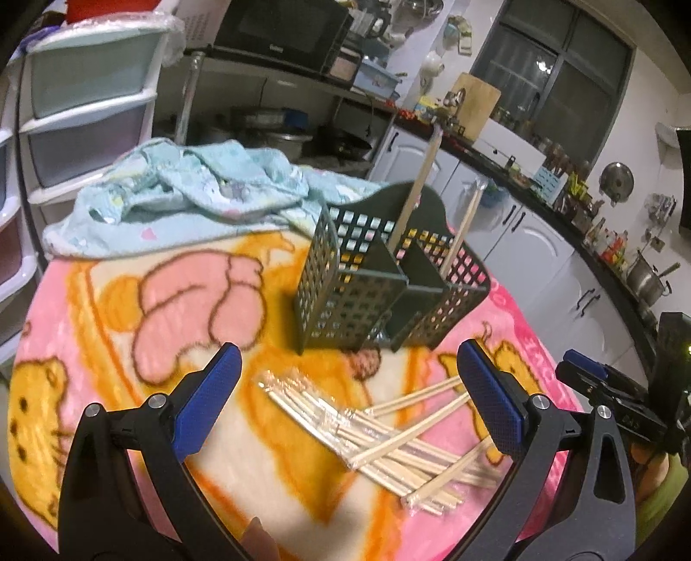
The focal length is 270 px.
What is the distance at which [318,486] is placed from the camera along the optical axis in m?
0.154

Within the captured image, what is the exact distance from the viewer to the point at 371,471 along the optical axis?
0.174 m

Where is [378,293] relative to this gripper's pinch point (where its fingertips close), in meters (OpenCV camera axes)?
(0.027, -0.020, 0.080)

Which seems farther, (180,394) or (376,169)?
(376,169)

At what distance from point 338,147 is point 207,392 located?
51.92 inches

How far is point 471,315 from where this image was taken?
15.44 inches

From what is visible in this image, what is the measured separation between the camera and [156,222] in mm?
279

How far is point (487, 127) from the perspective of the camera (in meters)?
1.467

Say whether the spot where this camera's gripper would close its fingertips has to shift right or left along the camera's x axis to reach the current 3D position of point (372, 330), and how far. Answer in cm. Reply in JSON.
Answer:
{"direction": "right", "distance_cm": 2.7}

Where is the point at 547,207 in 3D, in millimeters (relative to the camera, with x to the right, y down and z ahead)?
(1276, -422, 1285)

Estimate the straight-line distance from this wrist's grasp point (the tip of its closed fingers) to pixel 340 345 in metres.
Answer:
0.131

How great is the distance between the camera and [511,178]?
134.1 centimetres

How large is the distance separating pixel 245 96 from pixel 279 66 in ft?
1.404

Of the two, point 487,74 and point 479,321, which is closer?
point 479,321

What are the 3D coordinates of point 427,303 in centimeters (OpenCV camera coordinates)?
(7.7, 2.7, 24.2)

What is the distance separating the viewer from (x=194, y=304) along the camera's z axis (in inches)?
9.09

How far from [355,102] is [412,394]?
61.25 inches

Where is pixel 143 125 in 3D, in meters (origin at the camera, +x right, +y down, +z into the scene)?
(-0.469, -0.346, 0.410)

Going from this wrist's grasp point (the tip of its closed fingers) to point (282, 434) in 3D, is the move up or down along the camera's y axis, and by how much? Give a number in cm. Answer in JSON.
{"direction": "down", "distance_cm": 9.0}

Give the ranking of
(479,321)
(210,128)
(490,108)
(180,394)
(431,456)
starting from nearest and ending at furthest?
(180,394)
(431,456)
(479,321)
(210,128)
(490,108)

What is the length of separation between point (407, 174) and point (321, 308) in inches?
53.98

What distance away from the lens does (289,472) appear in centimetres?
15.6

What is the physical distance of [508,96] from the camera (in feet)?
4.533

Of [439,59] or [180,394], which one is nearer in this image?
[180,394]

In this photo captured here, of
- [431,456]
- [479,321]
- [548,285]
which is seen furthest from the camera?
[548,285]

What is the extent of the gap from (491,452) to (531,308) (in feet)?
4.657

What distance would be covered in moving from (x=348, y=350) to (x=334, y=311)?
68 mm
